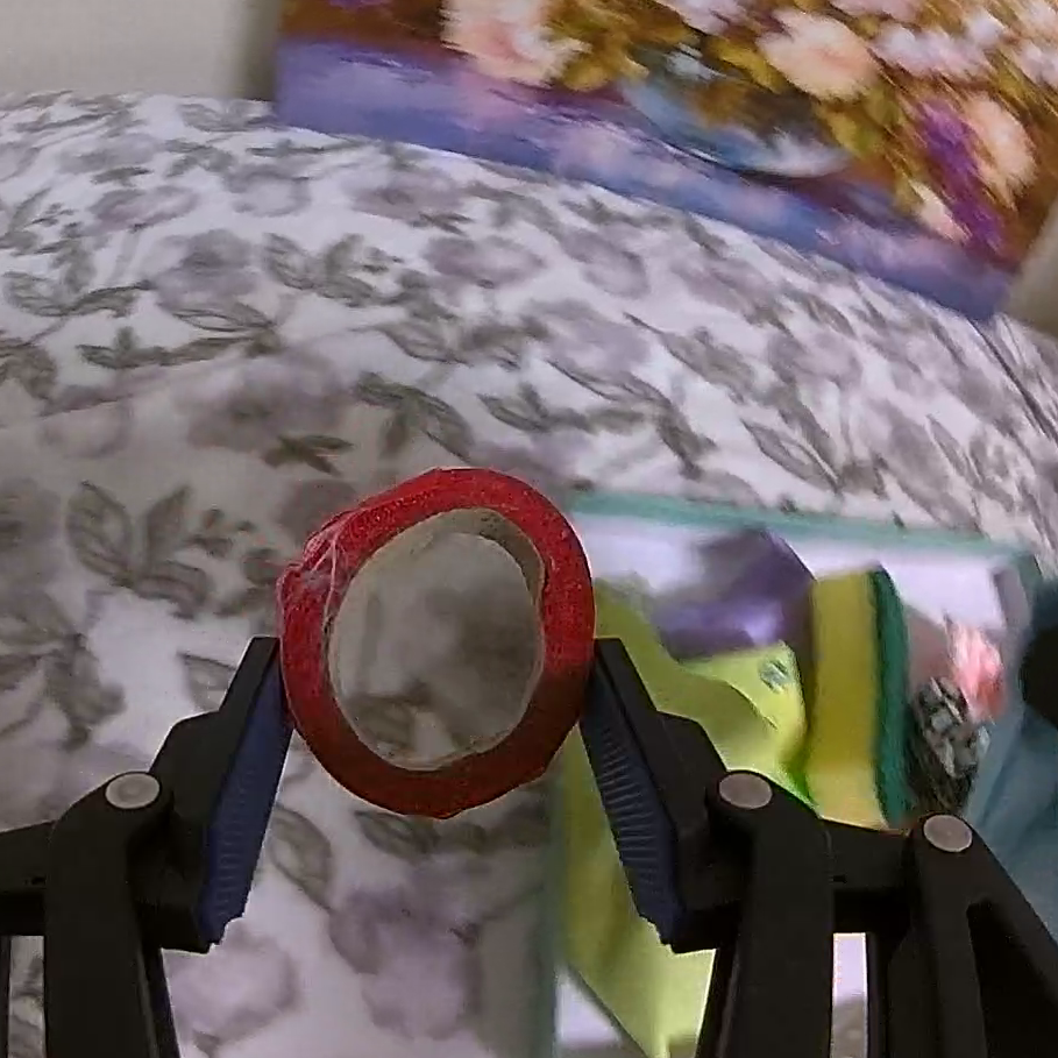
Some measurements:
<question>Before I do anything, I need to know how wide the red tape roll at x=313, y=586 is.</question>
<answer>around 5.3cm</answer>
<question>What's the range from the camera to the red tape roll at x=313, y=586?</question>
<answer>around 11.3cm</answer>
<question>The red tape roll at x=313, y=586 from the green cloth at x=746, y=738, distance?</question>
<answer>around 15.5cm</answer>
